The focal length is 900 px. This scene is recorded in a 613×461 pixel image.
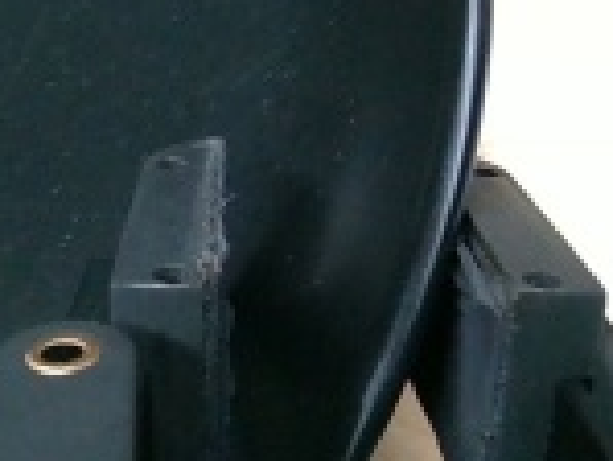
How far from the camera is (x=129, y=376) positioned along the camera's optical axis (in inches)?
2.73

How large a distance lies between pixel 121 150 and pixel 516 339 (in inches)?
4.15

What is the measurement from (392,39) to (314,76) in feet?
0.07

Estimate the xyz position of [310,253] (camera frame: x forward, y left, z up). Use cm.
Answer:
(10.3, 0.0, -0.2)

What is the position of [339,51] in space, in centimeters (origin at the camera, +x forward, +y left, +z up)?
(11.7, -0.4, 2.4)

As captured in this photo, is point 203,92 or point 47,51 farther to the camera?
point 47,51

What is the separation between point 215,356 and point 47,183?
100 mm

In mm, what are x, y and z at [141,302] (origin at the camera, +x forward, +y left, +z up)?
(75, 14, -6)

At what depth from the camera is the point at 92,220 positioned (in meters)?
0.16

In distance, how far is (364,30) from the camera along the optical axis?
0.11 m

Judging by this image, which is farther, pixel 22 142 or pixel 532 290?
pixel 22 142

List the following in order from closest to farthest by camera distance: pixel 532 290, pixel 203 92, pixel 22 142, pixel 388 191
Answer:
1. pixel 532 290
2. pixel 388 191
3. pixel 203 92
4. pixel 22 142

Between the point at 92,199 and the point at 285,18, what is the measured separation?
5.2 centimetres

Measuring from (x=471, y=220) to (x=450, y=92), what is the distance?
1.3cm

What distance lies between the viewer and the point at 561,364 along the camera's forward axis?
7.5 centimetres

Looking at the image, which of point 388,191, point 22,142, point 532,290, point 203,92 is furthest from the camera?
point 22,142

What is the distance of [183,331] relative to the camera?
0.248ft

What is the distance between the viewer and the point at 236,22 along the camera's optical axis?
15.0 centimetres

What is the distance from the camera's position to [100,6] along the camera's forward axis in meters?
0.18

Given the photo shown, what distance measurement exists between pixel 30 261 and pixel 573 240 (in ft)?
0.32

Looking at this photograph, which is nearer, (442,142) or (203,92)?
(442,142)

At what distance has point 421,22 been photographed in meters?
0.10

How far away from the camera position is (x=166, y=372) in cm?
7.7
